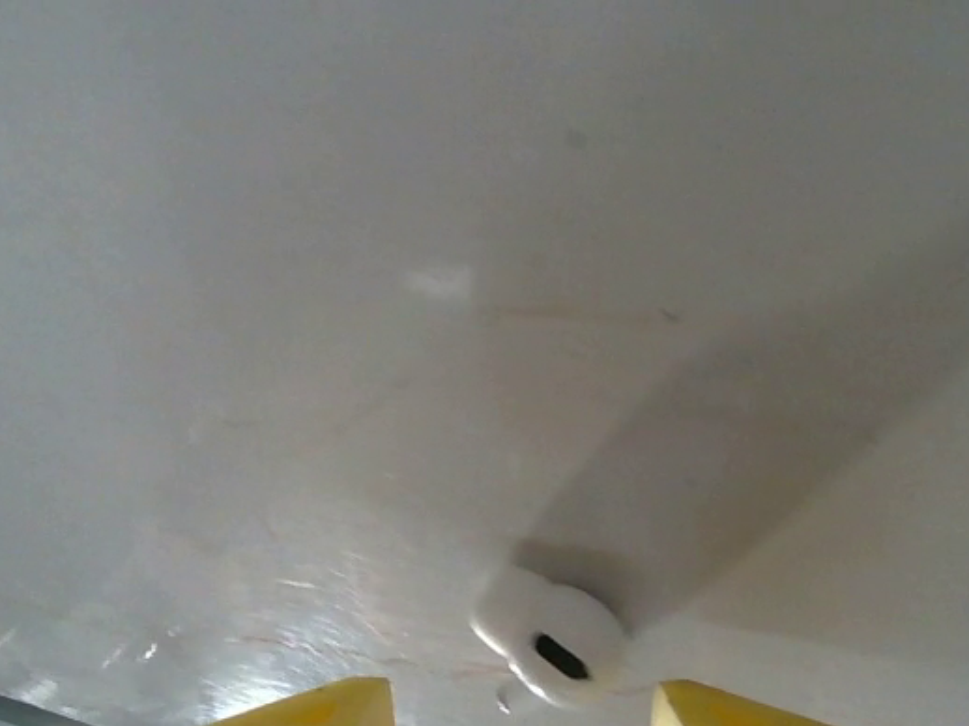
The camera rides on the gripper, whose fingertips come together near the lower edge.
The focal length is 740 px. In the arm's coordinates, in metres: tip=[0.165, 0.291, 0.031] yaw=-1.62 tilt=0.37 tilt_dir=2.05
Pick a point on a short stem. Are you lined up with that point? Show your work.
Short stem: pixel (509, 696)
Spot straight below the gripper: (543, 656)
Offset right in the picture ≈ -0.009 m
Offset up in the picture ≈ -0.027 m
Picture right, in the arm's axes = (cos(yaw), sin(yaw)) = (cos(-1.62), sin(-1.62)) = (-0.049, -0.999)
Picture up, in the arm's axes = (-sin(yaw), cos(yaw)) = (0.999, -0.049)
Move = offset right × picture right + offset up × picture up = -0.009 × (-0.049, -0.999) + (-0.027) × (0.999, -0.049) = (-0.027, 0.010) m
Goal = tip + move = (0.165, 0.291) + (-0.027, 0.010) = (0.138, 0.301) m
Length of the move = √((-0.027)² + 0.010²) = 0.029 m
Lined up (within 0.02 m)? 0.029 ≥ 0.02, so no
